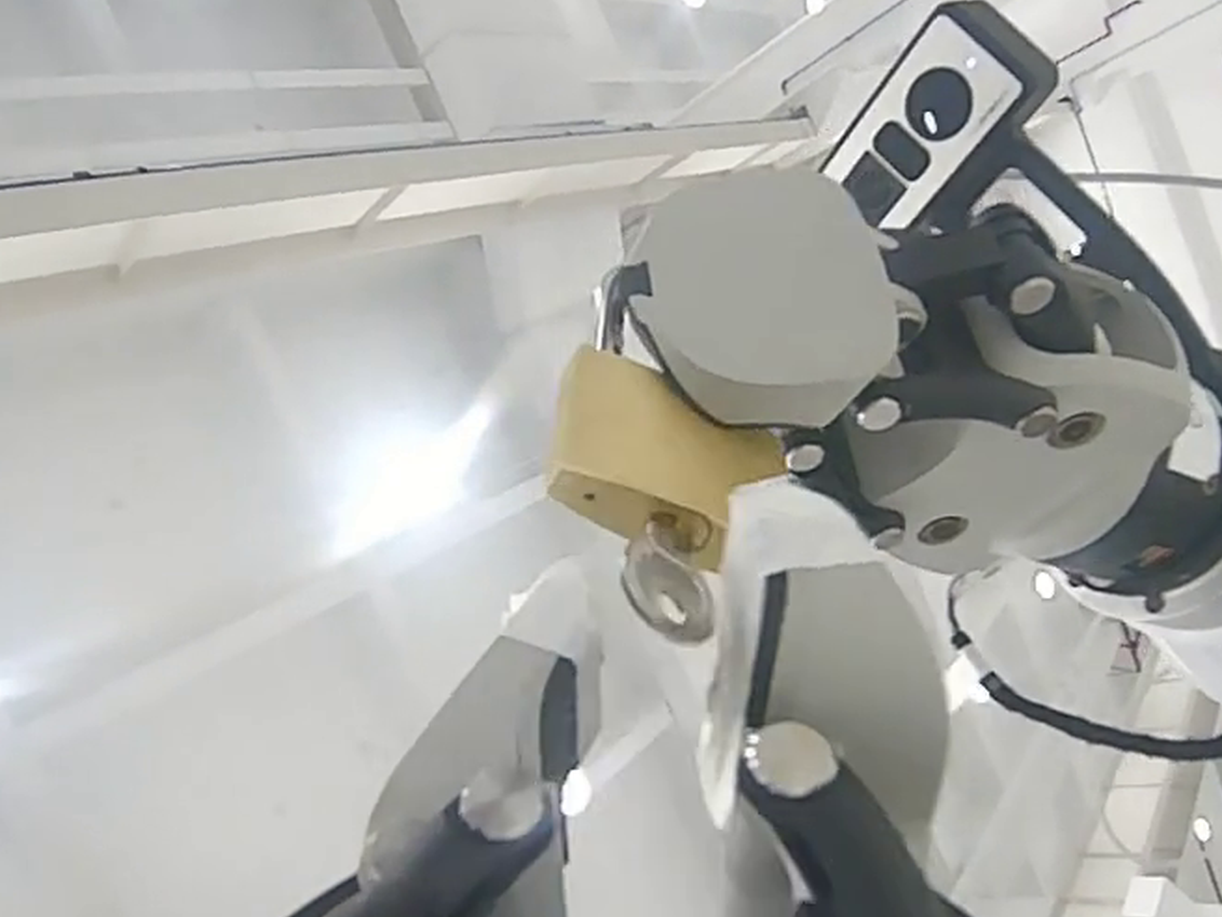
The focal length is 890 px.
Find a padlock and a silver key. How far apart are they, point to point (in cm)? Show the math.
Padlock: at (654, 463), depth ≈ 15.2 cm
Silver key: at (671, 597), depth ≈ 14.8 cm
Gap across the image ≈ 2.3 cm
Depth gap = 15.2 - 14.8 = 0.4 cm
Distance = √(gap across the image² + depth gap²) = √(2.3² + 0.4²) = 2.3 cm
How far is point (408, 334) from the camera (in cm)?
364.1
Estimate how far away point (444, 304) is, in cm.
375.1
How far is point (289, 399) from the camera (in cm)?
323.3
